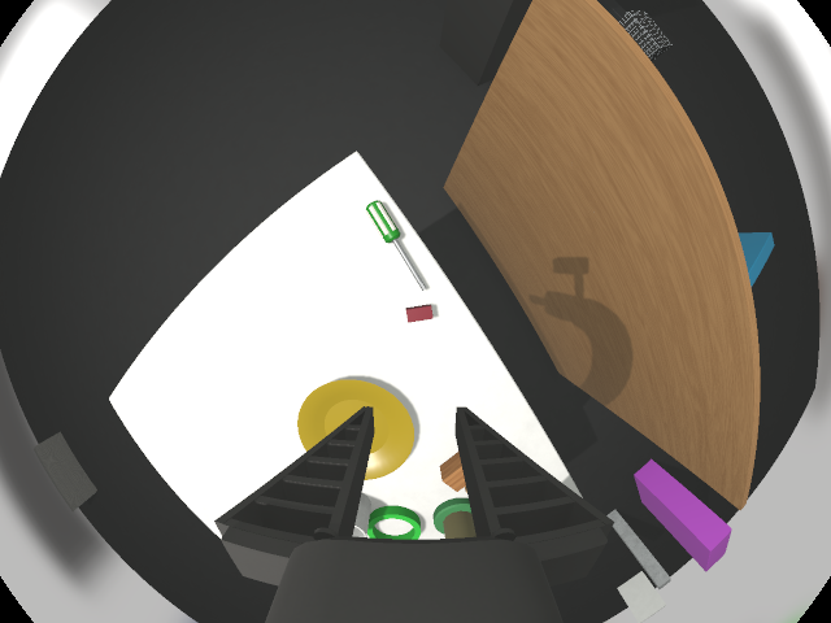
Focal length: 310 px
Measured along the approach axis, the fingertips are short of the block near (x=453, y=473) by 24.7 centimeters.
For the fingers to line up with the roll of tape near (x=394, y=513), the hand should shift 3.6 centimeters left.
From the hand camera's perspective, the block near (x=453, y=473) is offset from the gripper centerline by 24.0 centimeters down.
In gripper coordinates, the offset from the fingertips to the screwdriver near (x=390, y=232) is 3.2 centimeters left, 10.3 centimeters up and 27.4 centimeters forward.
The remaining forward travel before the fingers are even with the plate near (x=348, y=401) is 28.3 centimeters.
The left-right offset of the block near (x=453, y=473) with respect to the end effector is 5.8 centimeters right.
